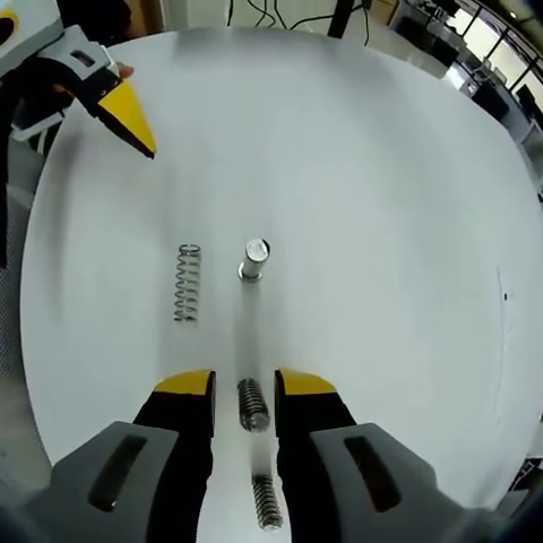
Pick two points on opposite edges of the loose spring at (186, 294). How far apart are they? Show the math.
Actual size ≈ 5.5 cm
Edges: (185, 322), (189, 244)
Size in pixels = √((189 - 185)² + (322 - 244)²) = 78 px
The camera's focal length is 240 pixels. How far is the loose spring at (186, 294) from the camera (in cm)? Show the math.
Distance = focal length × actual size / size in pixels = 240 × 5.5 / 78 = 16.9 cm
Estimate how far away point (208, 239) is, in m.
0.170
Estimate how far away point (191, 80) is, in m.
0.210
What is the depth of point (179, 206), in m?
0.175
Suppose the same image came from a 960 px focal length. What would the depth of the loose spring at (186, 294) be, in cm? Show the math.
Distance = focal length × actual size / size in pixels = 960 × 5.5 / 78 = 67.7 cm
